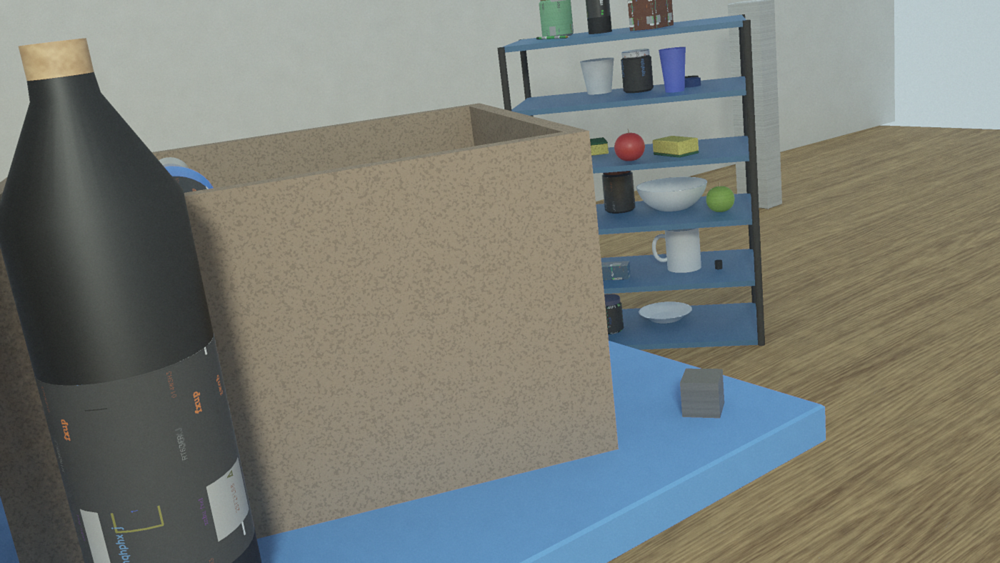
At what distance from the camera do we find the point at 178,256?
18.84 inches

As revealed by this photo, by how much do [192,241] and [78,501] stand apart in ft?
0.464

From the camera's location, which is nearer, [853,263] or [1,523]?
[1,523]

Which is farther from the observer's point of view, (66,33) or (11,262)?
(66,33)

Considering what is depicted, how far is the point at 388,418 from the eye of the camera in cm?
62.3

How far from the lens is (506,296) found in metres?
0.626

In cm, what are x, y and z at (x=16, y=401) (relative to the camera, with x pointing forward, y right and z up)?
(55.6, -27.4, -6.8)

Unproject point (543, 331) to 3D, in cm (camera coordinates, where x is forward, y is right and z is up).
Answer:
(63.9, 2.9, -3.3)

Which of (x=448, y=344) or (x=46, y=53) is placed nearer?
(x=46, y=53)

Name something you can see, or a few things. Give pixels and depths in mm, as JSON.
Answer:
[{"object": "cube", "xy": [702, 393], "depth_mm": 703}]

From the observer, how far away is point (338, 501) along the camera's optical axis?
2.055 ft

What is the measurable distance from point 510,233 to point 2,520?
0.408 meters

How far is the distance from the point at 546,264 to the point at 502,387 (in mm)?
85

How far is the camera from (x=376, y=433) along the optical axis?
0.623 metres

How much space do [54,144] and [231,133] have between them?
308.0cm

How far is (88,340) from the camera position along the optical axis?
458 millimetres

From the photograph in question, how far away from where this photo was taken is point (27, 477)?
568 mm

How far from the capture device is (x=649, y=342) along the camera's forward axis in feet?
8.389
